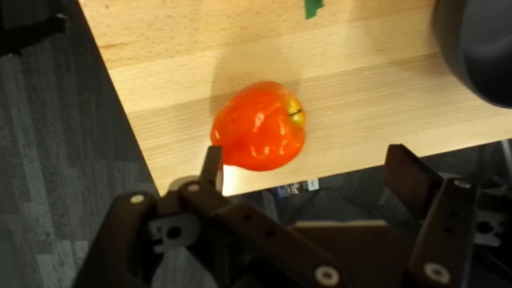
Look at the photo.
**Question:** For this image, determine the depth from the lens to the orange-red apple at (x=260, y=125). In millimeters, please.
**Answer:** Maybe 228 millimeters.

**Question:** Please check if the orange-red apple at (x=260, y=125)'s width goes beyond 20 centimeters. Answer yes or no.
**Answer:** no

